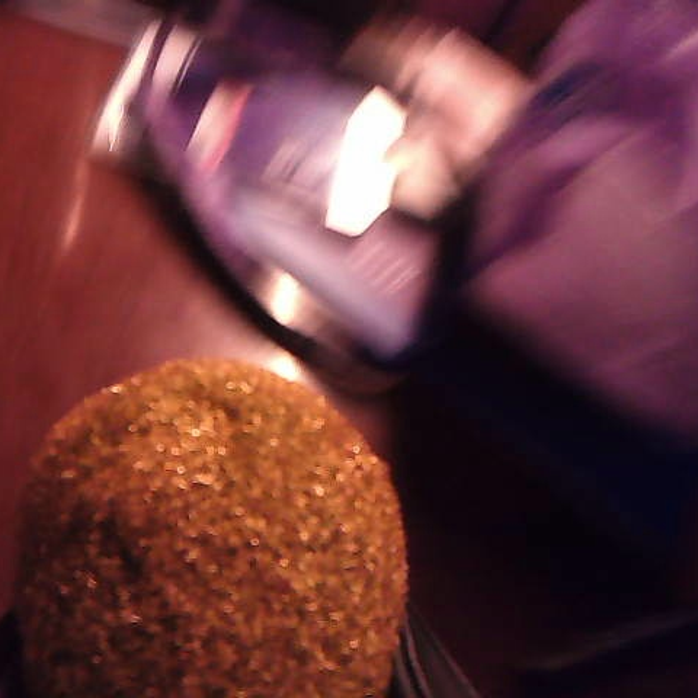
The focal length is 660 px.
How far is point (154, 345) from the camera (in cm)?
20.9
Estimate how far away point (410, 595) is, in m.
0.199
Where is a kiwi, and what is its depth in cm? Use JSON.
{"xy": [214, 540], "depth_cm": 8.2}
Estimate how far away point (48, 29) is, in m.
0.257
